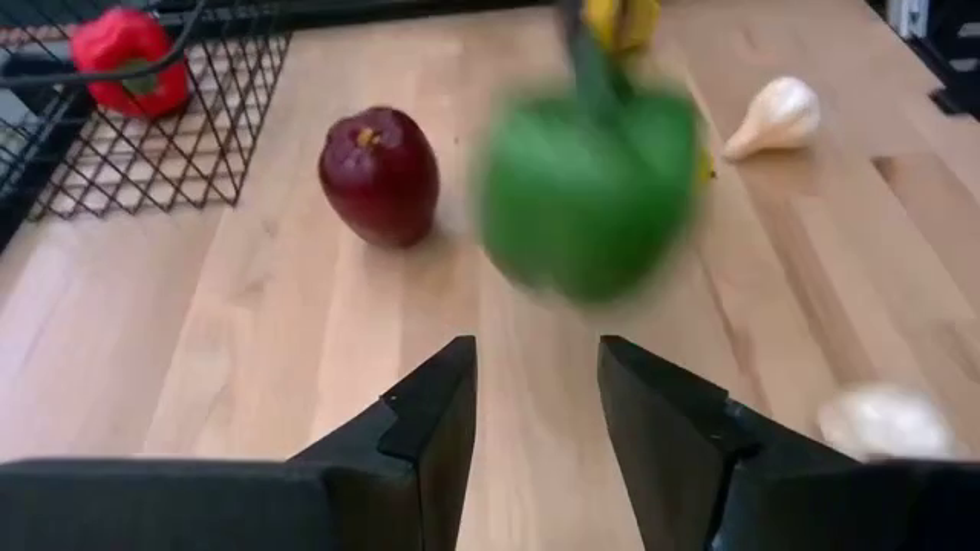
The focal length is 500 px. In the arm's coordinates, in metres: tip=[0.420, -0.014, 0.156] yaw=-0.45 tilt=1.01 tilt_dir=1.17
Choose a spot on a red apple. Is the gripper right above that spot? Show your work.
Red apple: pixel (378, 170)
Where the gripper would land: (539, 526)
Gap right in the image ≈ -0.080 m
Gap up in the image ≈ 0.166 m
Image right, in the arm's axes = (cos(yaw), sin(yaw)) = (cos(-0.45), sin(-0.45)) = (0.900, -0.435)
Image up, in the arm's axes = (-sin(yaw), cos(yaw)) = (0.435, 0.900)
Move = gap right · image right + gap up · image up = -0.080 · (0.900, -0.435) + 0.166 · (0.435, 0.900) = (0.000, 0.184) m
Goal = tip + move = (0.420, -0.014) + (0.000, 0.184) = (0.420, 0.170) m
Length of the move = √(0.000² + 0.184²) = 0.184 m
Lined up (within 0.02 m)? 0.184 ≥ 0.02, so no
